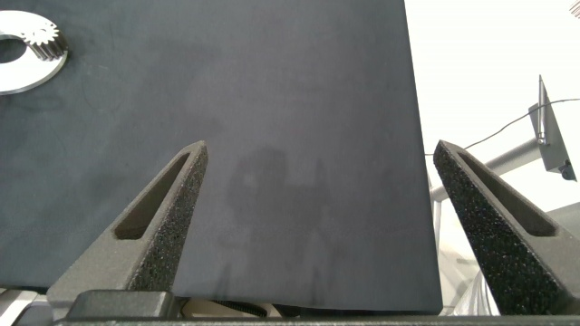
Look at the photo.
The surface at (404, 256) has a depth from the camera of 38 cm.
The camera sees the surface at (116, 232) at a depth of 8 cm.
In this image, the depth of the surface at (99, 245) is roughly 7 cm.
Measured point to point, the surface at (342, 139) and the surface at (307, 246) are 16 cm apart.
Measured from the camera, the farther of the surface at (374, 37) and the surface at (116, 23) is the surface at (374, 37).
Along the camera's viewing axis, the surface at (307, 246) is 36 cm out.
